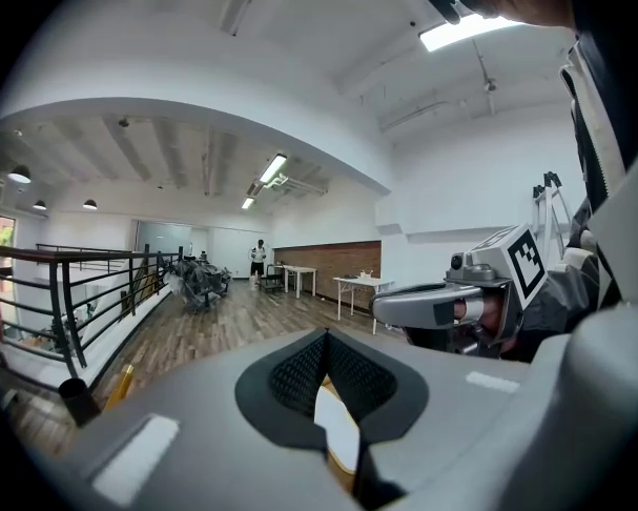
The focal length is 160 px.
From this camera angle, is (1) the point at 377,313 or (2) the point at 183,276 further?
(2) the point at 183,276

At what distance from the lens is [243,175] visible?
13.331 ft

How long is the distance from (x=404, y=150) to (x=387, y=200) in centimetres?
94.7

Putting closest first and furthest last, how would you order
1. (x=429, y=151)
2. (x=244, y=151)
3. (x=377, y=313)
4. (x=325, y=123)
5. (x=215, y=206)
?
(x=377, y=313) < (x=325, y=123) < (x=429, y=151) < (x=244, y=151) < (x=215, y=206)

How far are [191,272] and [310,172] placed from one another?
412.0 cm

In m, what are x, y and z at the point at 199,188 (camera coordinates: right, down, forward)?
(-4.436, -2.438, 4.802)

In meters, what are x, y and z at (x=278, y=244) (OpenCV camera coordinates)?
(-1.611, -0.433, 6.110)

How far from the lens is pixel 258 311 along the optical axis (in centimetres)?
285.3

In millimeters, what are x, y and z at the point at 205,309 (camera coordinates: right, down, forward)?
(-2162, 1036, 2584)

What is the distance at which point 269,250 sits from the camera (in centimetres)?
636.9

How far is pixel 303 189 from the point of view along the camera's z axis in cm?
383.3

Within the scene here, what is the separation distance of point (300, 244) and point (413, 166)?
11.855 ft

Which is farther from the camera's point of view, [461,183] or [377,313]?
[461,183]

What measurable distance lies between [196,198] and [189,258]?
2.55 metres

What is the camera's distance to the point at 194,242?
547.9cm

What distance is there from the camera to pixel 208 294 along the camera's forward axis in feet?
8.39

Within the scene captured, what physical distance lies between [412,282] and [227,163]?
4891mm

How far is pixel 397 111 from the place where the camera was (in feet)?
5.64

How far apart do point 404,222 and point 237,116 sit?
7.806 ft

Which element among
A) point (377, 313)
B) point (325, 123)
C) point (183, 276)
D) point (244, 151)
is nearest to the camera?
point (377, 313)

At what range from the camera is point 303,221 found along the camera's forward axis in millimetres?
4743

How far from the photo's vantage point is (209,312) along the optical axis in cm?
247.2

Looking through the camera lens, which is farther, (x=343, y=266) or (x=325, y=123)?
(x=343, y=266)
